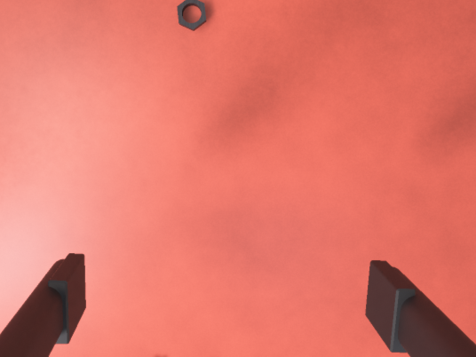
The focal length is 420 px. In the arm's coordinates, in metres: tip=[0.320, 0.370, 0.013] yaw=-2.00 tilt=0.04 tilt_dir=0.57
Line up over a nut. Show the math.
Nut: pixel (187, 3)
Where the gripper would land: (220, 209)
Offset right in the image ~ -0.018 m
Offset up in the image ~ 0.100 m
Image right, in the arm's axes = (cos(yaw), sin(yaw)) = (cos(-2.00), sin(-2.00)) = (-0.416, -0.909)
Image up, in the arm's axes = (-sin(yaw), cos(yaw)) = (0.909, -0.416)
Move = offset right * image right + offset up * image up = -0.018 * (-0.416, -0.909) + 0.100 * (0.909, -0.416) = (0.098, -0.025) m
Target = tip + move = (0.320, 0.370) + (0.098, -0.025) = (0.418, 0.345) m
Distance to move = sqrt(0.098**2 + (-0.025)**2) = 0.101 m
Lined up to begin with (within 0.02 m)? 0.101 >= 0.02, so no
